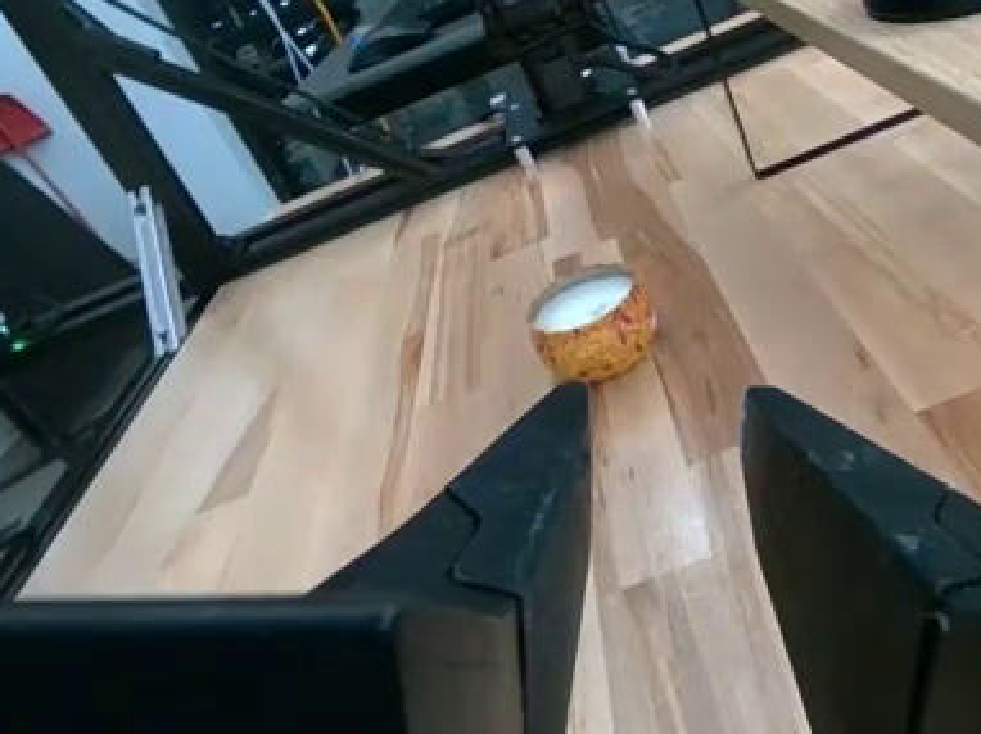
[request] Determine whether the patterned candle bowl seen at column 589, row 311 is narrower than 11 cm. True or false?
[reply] True
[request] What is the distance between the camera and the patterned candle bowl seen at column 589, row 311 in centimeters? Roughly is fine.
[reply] The patterned candle bowl seen at column 589, row 311 lies at roughly 40 cm from the camera.
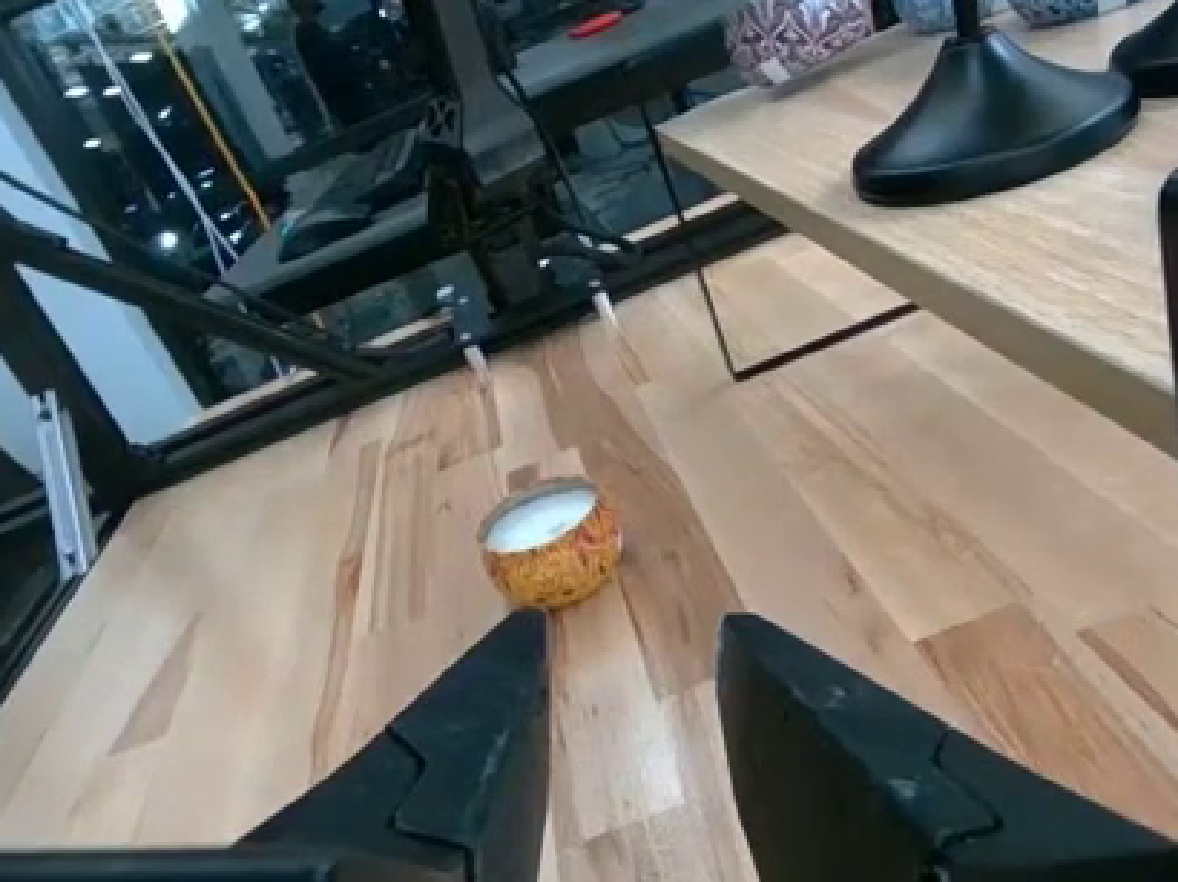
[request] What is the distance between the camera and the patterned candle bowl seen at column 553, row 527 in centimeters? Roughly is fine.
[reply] The patterned candle bowl seen at column 553, row 527 lies at roughly 40 cm from the camera.
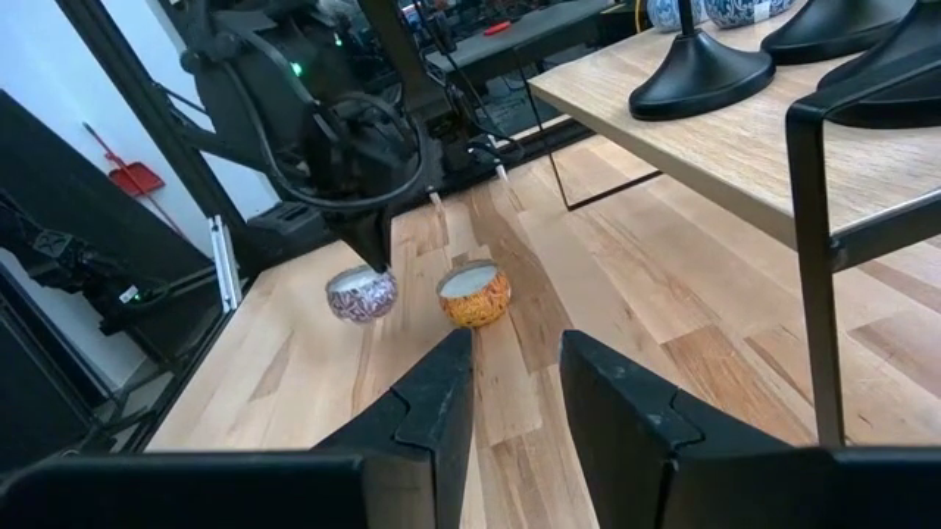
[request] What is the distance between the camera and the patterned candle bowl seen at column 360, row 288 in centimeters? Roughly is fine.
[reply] The patterned candle bowl seen at column 360, row 288 lies at roughly 43 cm from the camera.
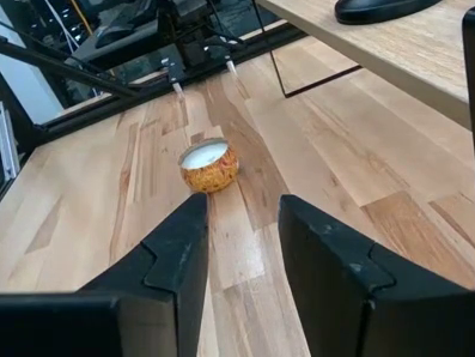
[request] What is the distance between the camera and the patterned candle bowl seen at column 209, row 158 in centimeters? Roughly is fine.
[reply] The patterned candle bowl seen at column 209, row 158 lies at roughly 40 cm from the camera.
